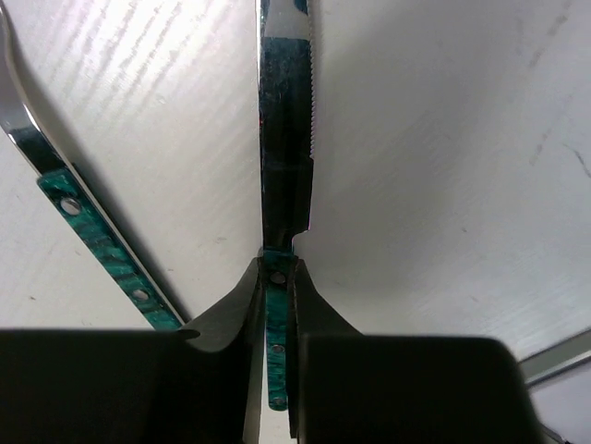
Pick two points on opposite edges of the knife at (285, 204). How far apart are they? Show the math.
Physical size ~ 1.6 cm
Edges: (263, 205), (310, 204)
Size in the image = sqrt((310 - 263)**2 + (205 - 204)**2) = 47 px
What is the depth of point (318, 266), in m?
0.15
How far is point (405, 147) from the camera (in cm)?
12.1
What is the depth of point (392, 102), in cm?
11.3
